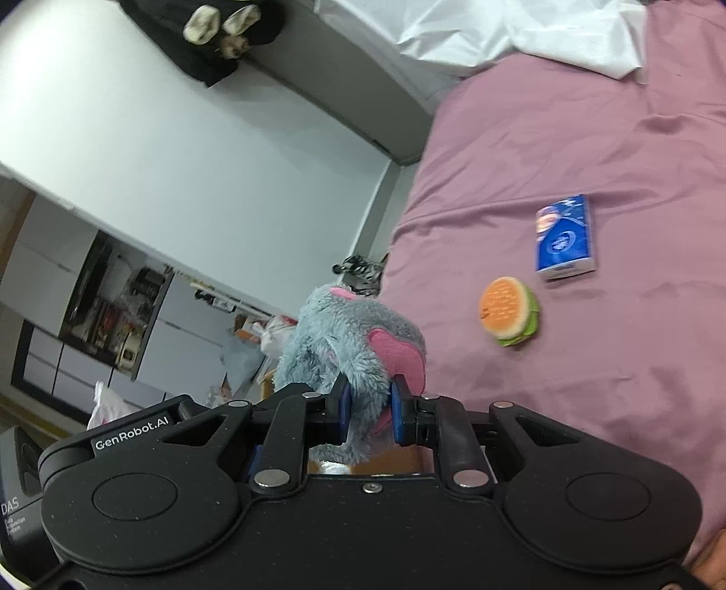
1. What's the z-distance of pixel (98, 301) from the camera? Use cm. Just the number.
206.6
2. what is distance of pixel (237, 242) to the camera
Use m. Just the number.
1.230
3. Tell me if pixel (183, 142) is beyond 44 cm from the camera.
Yes.
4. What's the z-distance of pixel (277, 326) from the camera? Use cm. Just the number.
137.8
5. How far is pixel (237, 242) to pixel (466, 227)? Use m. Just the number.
1.073
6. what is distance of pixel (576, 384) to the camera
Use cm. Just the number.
21.0
